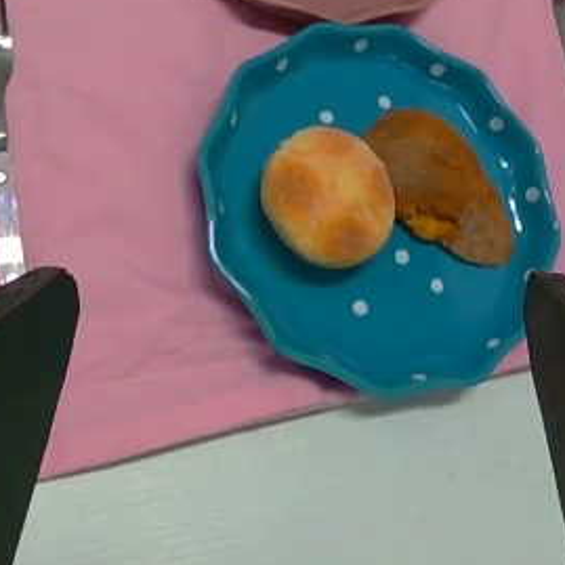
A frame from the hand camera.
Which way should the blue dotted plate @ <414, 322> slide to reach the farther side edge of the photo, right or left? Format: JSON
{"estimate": "left"}
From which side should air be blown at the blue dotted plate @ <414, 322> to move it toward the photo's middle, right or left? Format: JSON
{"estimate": "right"}
